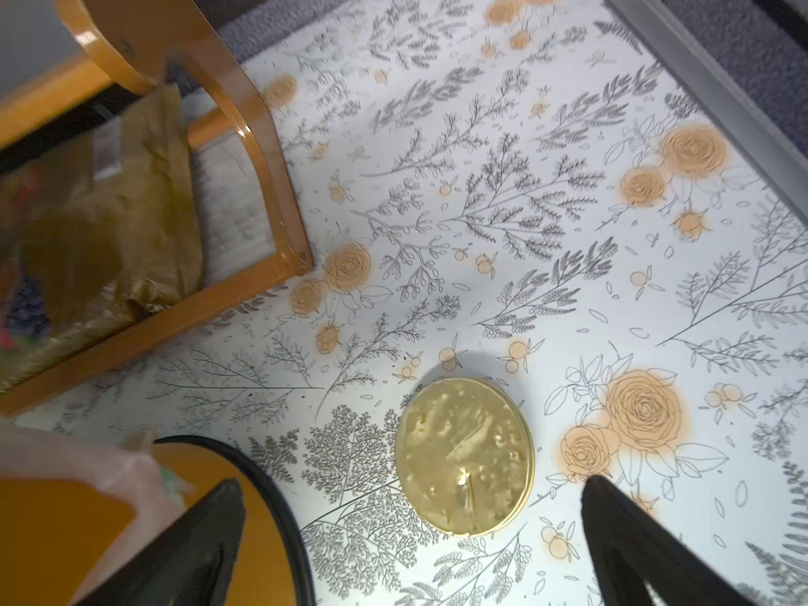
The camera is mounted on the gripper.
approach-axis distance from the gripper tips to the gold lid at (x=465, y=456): 91 mm
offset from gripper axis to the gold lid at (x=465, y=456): 35 mm to the right, then 91 mm down
